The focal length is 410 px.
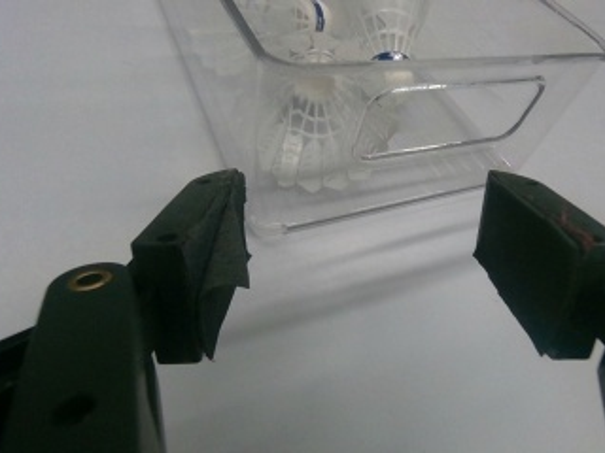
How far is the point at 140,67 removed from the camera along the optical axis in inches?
8.80

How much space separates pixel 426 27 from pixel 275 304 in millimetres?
212

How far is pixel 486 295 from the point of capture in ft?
0.558

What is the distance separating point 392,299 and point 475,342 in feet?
0.121

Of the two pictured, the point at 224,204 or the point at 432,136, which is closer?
the point at 224,204

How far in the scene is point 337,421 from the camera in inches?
5.13

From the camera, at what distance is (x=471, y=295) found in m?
0.169

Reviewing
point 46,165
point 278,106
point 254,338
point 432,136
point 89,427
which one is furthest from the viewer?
point 432,136

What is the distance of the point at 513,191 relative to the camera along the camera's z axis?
90mm

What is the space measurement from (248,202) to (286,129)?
1.40 inches

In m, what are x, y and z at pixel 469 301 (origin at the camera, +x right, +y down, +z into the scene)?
(0.070, 0.032, 0.167)

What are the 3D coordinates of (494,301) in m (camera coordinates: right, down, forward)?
(0.082, 0.032, 0.169)

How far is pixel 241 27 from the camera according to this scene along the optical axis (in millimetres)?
116

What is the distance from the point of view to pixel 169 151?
0.191 m

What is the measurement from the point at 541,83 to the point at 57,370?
0.181m

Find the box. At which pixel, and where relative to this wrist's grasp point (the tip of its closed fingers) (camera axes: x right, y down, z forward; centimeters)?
[526, 104], offset (8.3, -4.9, 6.4)

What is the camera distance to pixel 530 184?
9.3 centimetres

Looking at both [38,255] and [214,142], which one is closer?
[38,255]
